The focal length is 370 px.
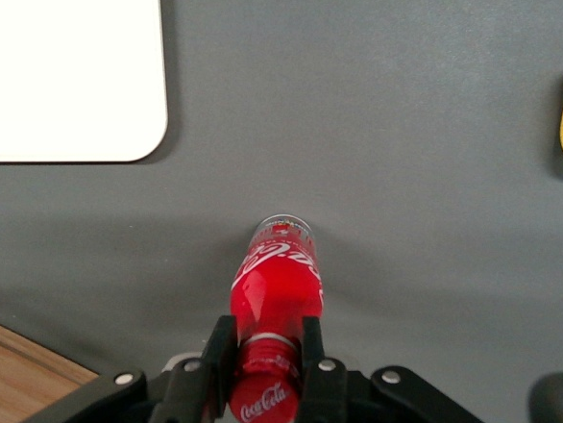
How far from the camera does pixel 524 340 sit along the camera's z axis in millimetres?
318

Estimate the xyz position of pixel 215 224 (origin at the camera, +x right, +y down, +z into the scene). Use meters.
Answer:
(-0.054, 0.011, 0.308)

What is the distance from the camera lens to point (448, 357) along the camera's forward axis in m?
0.33

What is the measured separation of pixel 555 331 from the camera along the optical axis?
31.5 cm

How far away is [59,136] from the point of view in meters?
0.29

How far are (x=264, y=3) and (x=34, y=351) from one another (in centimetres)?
35.3

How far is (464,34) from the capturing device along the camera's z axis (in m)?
0.27

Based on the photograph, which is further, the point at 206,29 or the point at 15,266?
the point at 15,266

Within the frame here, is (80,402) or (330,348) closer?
(80,402)

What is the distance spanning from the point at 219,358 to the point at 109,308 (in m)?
0.25

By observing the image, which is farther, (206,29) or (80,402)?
(206,29)

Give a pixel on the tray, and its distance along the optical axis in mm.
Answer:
(66, 70), 285 mm

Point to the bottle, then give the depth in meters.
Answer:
(275, 290), 0.183 meters

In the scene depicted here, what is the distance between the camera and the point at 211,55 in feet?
0.92

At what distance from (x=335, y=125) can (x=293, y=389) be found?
0.679ft

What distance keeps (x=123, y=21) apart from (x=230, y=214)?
0.547 ft

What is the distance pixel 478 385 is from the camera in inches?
12.96

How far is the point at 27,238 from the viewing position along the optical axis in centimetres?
31.8

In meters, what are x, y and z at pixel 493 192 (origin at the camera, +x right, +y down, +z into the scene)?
(0.170, -0.015, 0.293)
